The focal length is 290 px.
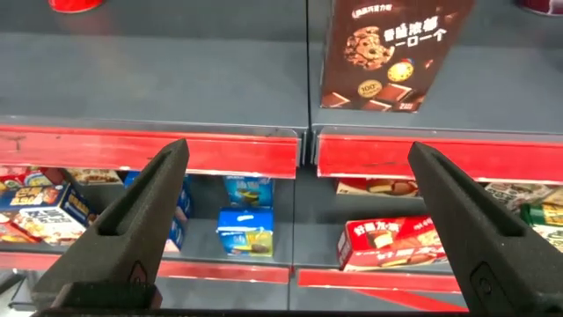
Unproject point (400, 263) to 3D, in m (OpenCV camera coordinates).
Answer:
(0.235, 0.206, 0.559)

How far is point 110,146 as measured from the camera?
0.265 meters

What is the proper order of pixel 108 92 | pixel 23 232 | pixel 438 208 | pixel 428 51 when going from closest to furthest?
pixel 438 208 → pixel 428 51 → pixel 108 92 → pixel 23 232

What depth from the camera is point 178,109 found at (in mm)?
274

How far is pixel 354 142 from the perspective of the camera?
25.5cm

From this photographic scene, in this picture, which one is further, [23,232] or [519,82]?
[23,232]

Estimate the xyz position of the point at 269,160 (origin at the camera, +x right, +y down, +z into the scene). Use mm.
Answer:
(-10, 2, 269)

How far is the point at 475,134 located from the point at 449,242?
20.7 centimetres

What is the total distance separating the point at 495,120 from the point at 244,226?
38.9cm

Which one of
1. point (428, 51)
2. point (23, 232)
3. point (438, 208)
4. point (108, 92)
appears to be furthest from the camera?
point (23, 232)

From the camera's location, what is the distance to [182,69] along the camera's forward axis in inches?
12.28

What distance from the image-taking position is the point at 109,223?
0.080 m

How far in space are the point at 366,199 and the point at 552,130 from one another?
0.435 meters

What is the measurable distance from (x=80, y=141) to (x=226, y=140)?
0.135 m

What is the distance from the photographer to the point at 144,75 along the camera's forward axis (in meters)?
0.305

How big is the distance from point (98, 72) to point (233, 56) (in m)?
0.146

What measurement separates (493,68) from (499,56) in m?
0.027

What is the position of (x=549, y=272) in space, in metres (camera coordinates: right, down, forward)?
(0.063, 0.027, 0.067)

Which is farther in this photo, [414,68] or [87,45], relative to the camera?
[87,45]

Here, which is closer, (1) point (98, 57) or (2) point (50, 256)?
(1) point (98, 57)

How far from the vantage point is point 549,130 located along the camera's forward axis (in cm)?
25.9

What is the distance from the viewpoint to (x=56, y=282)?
0.207ft

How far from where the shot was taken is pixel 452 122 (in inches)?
10.41
